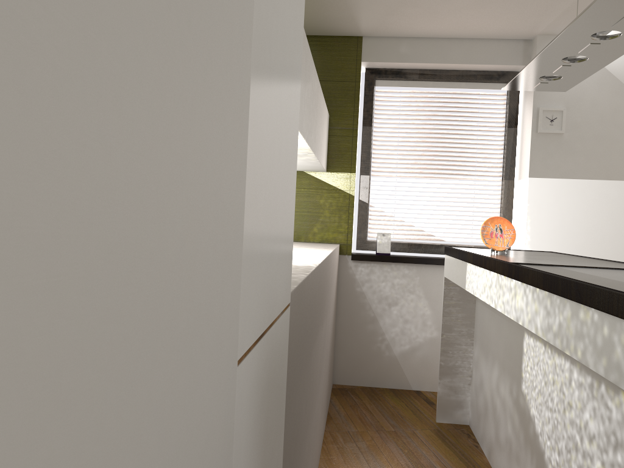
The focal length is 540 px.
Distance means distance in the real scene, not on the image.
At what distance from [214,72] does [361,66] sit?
3937 millimetres

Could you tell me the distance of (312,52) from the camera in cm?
414

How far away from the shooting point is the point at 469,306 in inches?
135

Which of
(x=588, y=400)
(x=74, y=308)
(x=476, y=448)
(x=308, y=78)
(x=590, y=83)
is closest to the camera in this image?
(x=74, y=308)

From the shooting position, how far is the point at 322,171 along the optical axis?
4.10 meters

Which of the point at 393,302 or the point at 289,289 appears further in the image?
the point at 393,302

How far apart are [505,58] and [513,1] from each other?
0.72 m

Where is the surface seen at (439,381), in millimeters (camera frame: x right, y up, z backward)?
(814, -942, -3461)

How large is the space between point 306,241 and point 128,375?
382 centimetres

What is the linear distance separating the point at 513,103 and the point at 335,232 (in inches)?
66.7

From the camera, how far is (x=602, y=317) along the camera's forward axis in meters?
1.21

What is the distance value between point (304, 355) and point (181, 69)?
53.5 inches

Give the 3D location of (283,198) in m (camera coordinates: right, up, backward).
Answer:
(-0.05, 0.07, -1.01)

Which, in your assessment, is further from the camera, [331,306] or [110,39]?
[331,306]

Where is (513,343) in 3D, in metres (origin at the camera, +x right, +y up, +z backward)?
(0.96, -0.52, -2.58)

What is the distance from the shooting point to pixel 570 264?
2119 millimetres

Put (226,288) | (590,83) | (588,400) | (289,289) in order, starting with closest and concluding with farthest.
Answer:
(226,288)
(289,289)
(588,400)
(590,83)

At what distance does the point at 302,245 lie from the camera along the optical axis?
3558 mm

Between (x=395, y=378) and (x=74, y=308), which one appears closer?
(x=74, y=308)

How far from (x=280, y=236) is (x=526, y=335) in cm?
176

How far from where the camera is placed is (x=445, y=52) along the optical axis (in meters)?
4.06

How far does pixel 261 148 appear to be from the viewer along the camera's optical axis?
771 mm

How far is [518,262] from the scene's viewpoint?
6.92ft
